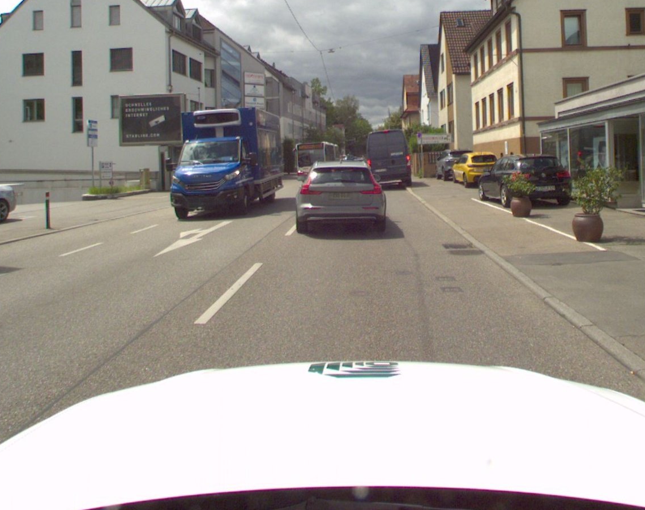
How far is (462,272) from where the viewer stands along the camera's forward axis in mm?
7290

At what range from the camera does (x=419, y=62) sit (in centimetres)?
5794

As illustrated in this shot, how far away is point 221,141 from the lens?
53.3ft

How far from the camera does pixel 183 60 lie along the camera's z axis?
39608 mm

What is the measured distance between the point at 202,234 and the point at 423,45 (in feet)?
169

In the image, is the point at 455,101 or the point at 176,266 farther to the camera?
the point at 455,101

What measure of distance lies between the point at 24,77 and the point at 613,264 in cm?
4141

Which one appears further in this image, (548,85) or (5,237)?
(548,85)

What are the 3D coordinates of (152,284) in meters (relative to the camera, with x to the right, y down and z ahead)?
(-2.11, 0.32, 7.13)

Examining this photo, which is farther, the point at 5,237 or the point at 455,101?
the point at 455,101

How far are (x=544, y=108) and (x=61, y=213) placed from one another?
1895 centimetres

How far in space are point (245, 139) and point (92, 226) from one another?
4813 mm

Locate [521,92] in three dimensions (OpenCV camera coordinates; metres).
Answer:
(8.45, -6.75, 22.09)

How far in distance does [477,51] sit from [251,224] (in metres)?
22.3

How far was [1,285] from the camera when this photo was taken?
7512 mm

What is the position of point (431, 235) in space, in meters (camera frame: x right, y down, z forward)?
(2.15, -0.41, 10.82)

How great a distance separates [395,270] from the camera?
7.52 meters

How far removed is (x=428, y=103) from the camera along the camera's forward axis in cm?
5432

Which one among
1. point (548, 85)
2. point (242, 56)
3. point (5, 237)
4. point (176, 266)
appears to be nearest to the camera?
point (176, 266)

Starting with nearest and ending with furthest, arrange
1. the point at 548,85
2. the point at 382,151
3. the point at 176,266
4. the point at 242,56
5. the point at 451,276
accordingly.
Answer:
1. the point at 451,276
2. the point at 176,266
3. the point at 548,85
4. the point at 382,151
5. the point at 242,56

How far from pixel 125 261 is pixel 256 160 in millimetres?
7712

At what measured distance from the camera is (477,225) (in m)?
11.7

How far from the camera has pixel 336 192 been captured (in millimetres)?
10461
